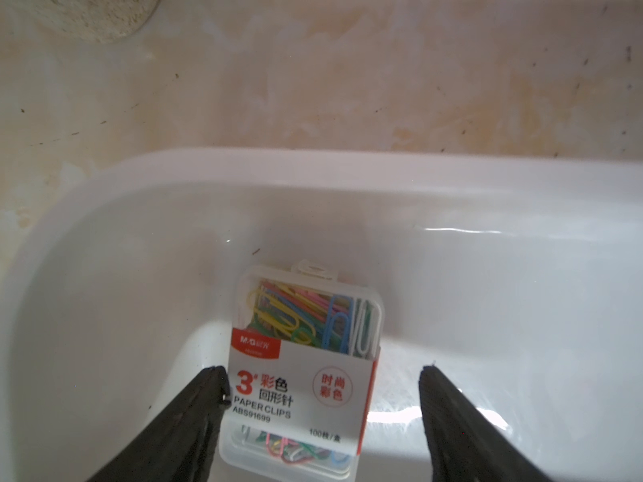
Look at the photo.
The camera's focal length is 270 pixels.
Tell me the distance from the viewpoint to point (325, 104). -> 0.101 m
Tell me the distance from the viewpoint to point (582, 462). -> 0.113 m
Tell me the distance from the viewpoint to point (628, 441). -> 0.110 m
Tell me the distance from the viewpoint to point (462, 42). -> 0.095 m
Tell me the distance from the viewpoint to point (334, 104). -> 0.101 m
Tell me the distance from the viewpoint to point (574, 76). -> 0.094 m
